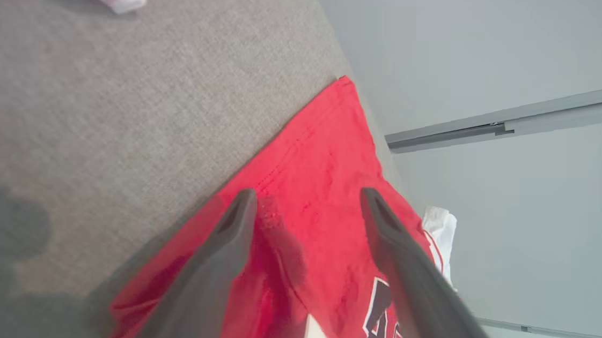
### the spot at pixel (388, 94) or the spot at pixel (195, 77) nearer to camera
spot at pixel (195, 77)

### distance from camera to the spot at pixel (394, 64)? Use centimetres.
52.4

### Determine whether the spot at pixel (81, 272) is positioned at a distance of less than 6 cm from the camera. (yes/no)
No

### Is the spot at pixel (440, 10) less than 30 cm from the camera? (yes/no)
No

### Estimate depth: the spot at pixel (575, 303). Use centimetres.
78.3

### Report the depth value at the spot at pixel (553, 183). Use centimetres.
56.0

